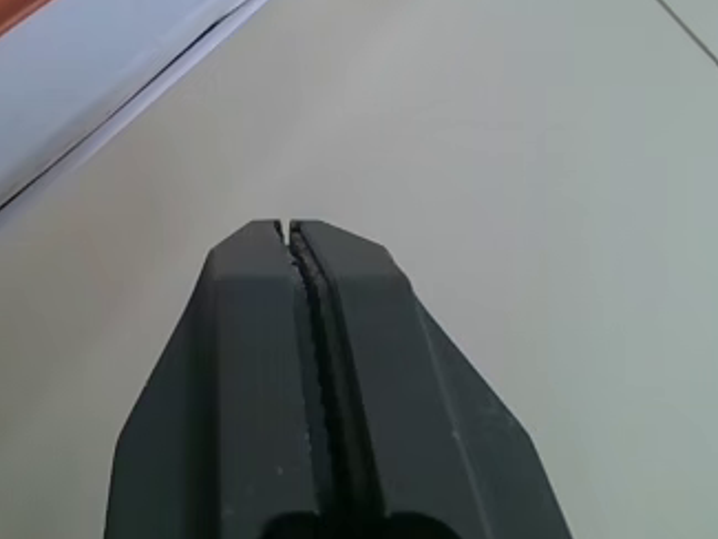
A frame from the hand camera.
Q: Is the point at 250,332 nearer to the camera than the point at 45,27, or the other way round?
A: The point at 250,332.
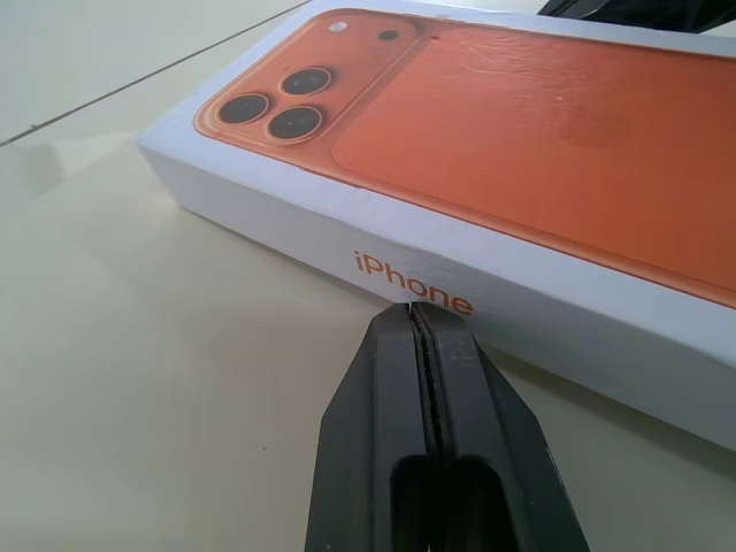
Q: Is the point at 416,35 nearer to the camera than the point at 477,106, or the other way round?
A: The point at 477,106.
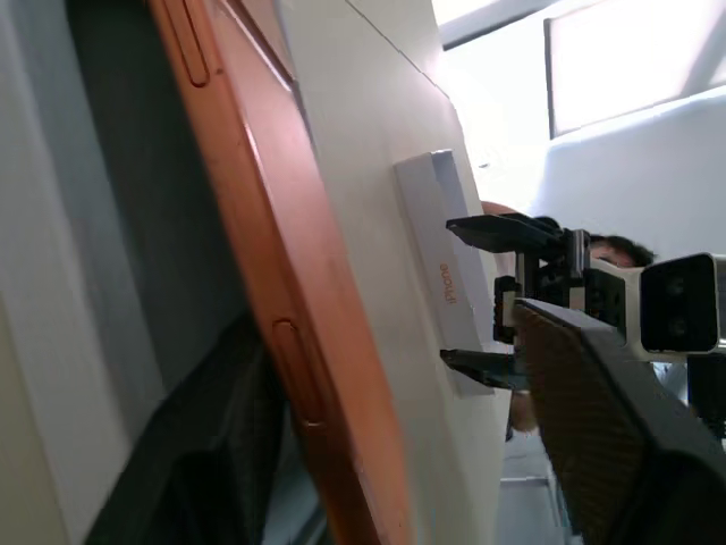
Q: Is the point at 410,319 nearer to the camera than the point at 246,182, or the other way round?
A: The point at 246,182.
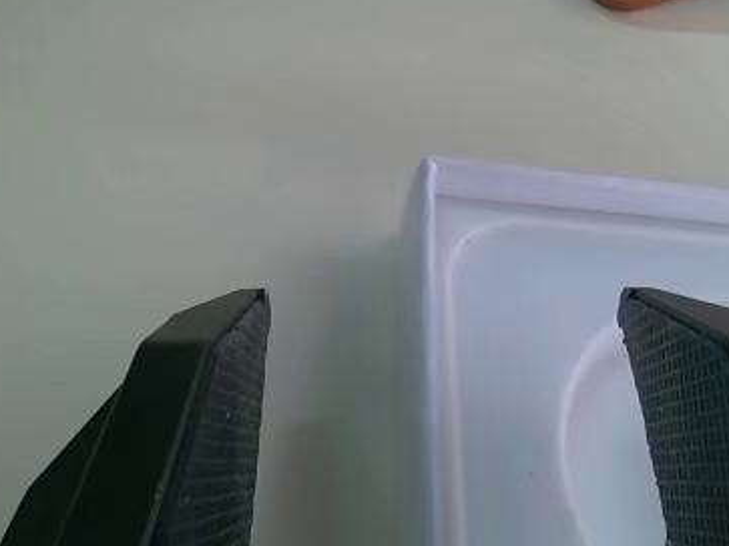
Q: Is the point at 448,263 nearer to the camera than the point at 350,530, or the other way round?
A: The point at 350,530.
